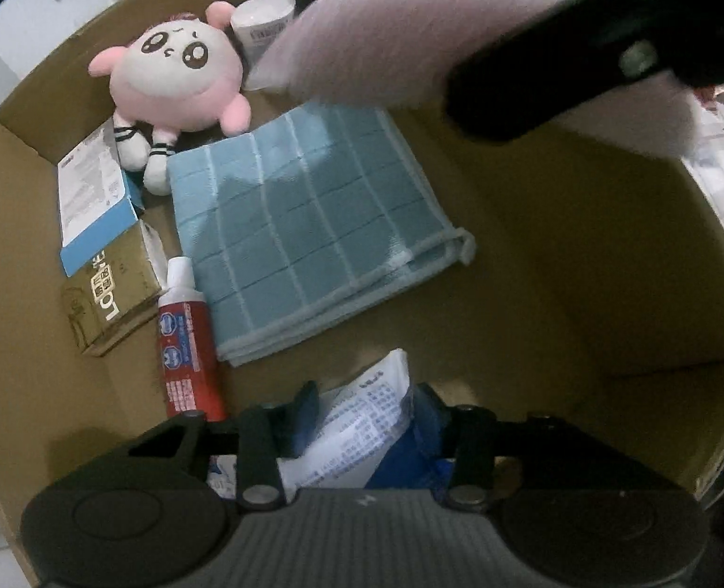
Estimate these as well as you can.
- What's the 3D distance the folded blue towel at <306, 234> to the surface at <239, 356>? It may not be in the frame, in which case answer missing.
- about 7.3 centimetres
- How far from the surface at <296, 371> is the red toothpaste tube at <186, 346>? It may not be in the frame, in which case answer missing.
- about 5.9 centimetres
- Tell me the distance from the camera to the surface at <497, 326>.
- about 18.4 centimetres
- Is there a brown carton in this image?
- yes
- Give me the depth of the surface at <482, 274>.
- about 19.1 centimetres
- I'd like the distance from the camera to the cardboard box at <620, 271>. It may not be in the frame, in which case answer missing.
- about 13.7 centimetres
